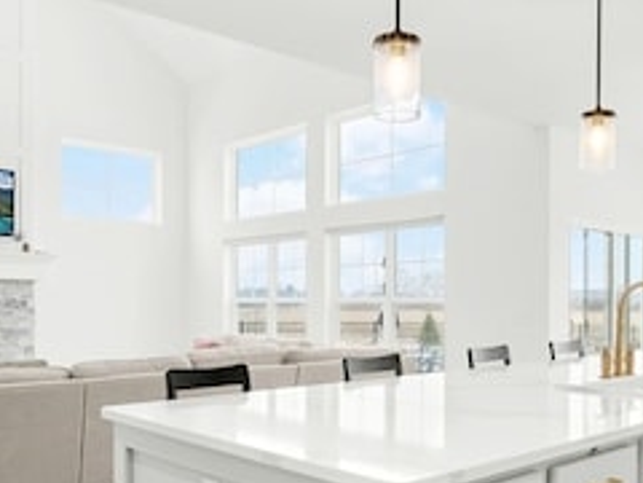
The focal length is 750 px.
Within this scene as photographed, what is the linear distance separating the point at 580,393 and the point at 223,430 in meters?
1.31

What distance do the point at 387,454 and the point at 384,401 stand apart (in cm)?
81

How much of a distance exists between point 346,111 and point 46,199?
3.71m

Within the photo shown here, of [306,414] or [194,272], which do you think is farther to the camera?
[194,272]

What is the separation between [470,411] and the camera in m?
2.07

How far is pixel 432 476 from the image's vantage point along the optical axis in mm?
1320

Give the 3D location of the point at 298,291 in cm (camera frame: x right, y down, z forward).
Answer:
(-24, 62, 891)

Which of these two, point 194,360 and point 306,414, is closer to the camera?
point 306,414

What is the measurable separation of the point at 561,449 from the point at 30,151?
8.57 meters

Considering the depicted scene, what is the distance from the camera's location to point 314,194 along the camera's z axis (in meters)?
8.64

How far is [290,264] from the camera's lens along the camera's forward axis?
29.9 ft

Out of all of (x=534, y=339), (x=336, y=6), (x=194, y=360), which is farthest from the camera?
(x=534, y=339)

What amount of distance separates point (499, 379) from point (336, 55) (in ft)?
8.52

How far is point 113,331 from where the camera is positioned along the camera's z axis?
969 cm

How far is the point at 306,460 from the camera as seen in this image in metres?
1.47

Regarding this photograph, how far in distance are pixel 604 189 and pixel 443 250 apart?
160cm

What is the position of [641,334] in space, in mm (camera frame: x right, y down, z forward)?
(3342, 970, 7502)

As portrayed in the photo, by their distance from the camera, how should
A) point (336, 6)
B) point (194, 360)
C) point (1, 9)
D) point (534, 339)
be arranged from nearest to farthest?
point (336, 6), point (194, 360), point (534, 339), point (1, 9)

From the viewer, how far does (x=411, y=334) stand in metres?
7.54

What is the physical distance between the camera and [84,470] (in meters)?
4.41

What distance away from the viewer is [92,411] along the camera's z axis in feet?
14.6

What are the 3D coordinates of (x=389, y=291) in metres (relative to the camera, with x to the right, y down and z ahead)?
(0.74, 0.54, 7.81)

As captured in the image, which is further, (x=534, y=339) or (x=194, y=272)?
(x=194, y=272)
